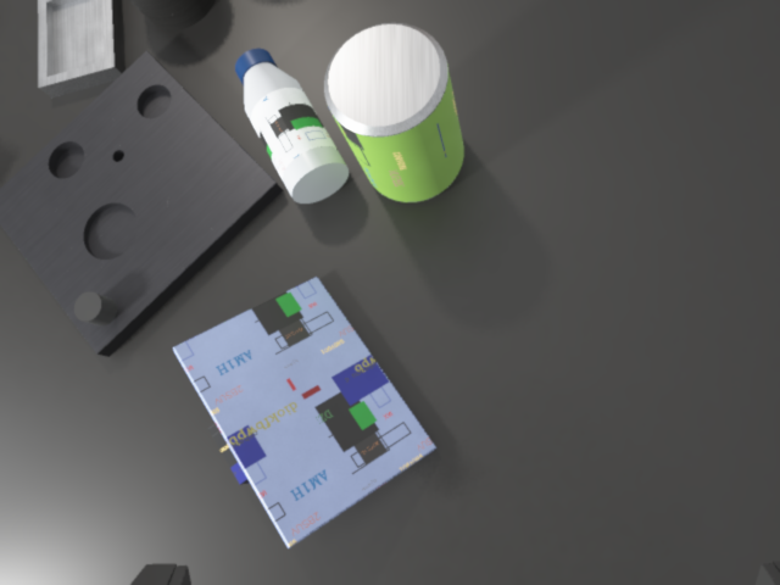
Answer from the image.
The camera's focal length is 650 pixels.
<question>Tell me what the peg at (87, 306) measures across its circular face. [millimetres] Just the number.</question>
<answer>22</answer>
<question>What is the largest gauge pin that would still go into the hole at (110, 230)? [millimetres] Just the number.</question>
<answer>46</answer>
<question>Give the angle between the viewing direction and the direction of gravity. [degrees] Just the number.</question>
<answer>18</answer>
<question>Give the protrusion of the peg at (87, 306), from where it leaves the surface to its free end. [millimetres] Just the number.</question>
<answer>19</answer>
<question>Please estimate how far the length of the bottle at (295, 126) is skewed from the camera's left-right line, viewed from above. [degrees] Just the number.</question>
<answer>61</answer>
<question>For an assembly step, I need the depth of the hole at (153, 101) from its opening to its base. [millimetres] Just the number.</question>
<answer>9</answer>
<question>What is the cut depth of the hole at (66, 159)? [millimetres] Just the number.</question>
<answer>9</answer>
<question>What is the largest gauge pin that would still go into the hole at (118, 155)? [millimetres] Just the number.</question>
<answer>10</answer>
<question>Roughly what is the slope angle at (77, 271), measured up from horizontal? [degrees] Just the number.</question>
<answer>0</answer>
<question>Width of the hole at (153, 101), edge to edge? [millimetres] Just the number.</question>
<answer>30</answer>
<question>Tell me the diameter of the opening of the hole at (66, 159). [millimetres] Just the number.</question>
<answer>33</answer>
